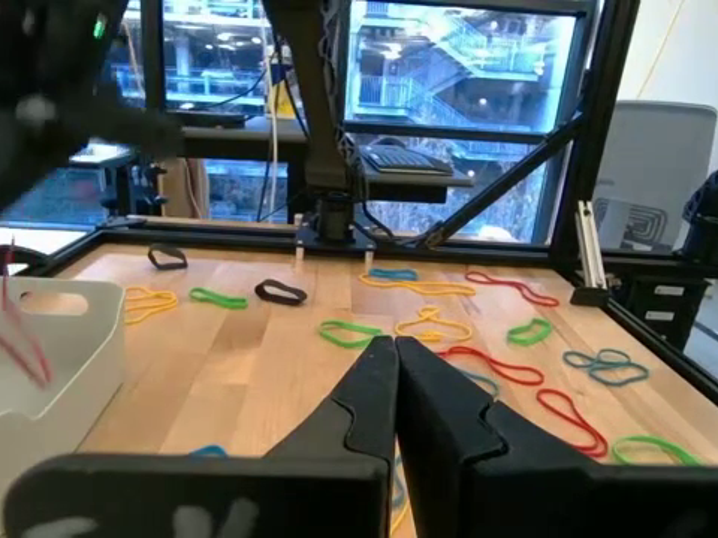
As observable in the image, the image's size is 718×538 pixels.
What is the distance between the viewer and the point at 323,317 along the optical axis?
0.547 metres

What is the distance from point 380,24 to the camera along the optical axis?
2.707 metres

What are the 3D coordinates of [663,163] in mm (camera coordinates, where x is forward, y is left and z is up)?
(1601, -980, 340)

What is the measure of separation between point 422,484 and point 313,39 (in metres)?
0.561

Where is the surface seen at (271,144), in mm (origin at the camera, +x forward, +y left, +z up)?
(1016, 186, 263)

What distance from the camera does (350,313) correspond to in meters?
0.566

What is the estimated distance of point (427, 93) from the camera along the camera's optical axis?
2845mm

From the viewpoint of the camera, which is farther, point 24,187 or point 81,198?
point 81,198

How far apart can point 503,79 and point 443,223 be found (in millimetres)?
2418

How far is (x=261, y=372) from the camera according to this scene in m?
0.429

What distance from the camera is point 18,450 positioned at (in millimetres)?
248

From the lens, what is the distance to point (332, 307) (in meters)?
0.576

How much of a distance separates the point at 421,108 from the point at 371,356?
2958 millimetres

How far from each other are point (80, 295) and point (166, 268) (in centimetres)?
26.1

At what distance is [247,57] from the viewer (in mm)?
2702

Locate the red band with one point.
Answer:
[9, 307]

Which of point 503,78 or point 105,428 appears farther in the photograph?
point 503,78

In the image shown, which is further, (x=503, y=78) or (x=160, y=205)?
(x=503, y=78)
